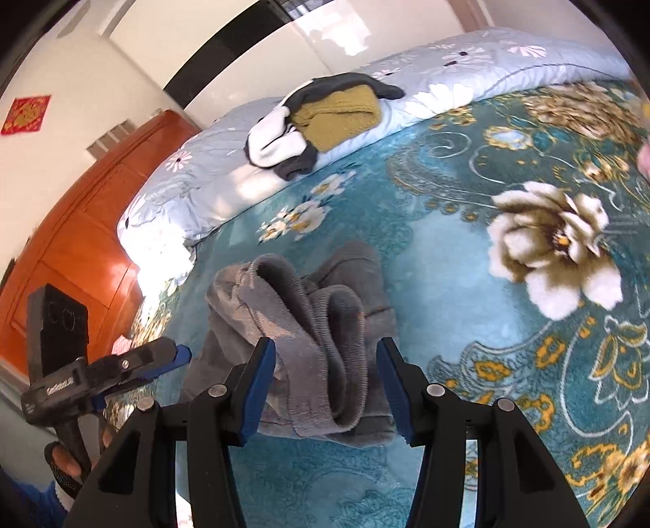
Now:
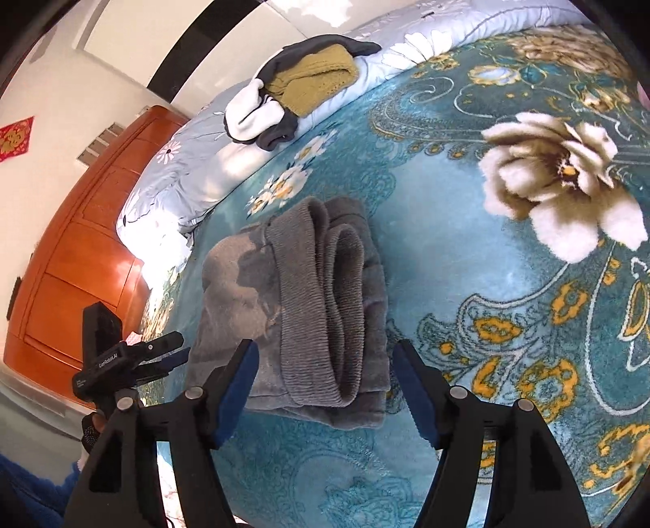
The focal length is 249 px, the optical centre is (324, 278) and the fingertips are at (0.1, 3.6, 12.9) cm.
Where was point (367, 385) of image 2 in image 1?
[381, 410]
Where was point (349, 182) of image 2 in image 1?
[369, 229]
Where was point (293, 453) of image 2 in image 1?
[307, 470]
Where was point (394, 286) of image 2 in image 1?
[407, 329]
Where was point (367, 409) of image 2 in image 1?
[380, 429]
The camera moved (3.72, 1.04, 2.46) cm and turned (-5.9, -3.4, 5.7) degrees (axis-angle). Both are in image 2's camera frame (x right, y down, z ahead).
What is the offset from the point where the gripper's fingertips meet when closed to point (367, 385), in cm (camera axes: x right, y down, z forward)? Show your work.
Same point in image 1: (381, 410)
Lens distortion: too large to triangulate
Depth ≈ 14.2 cm
Right of the camera ≈ 2.7 cm
Down from the camera ≈ 6.6 cm
Offset = (right, down, depth) - fingertips = (2.7, 6.6, 14.2) - (0.1, 3.6, 12.9) = (2.6, 3.0, 1.3) cm
Would the fingertips close on that exact spot? no
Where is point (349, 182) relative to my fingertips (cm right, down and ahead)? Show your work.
Same point in image 1: (369, 229)
Lens distortion: small
With the camera's turn undone = (369, 229) rotated by (5.9, 3.4, -5.7) degrees = (379, 196)
Disparity in x = 379 - 349 = 30 px
Pixels from centre = 379 - 324 = 55 px
Depth = (focal length · move right - pixels from centre · move ahead) / disparity = (249 · 3.72 - 55 · 2.46) / 30 = (926.28 - 135.3) / 30 = 790.98 / 30 = 26.4 cm
Right of the camera ≈ 2.9 cm
Down from the camera ≈ -10.8 cm
Offset = (right, down, depth) - fingertips = (2.9, -10.8, 26.4) - (0.1, 3.6, 12.9) = (2.8, -14.4, 13.5) cm
Would the fingertips close on that exact spot? no
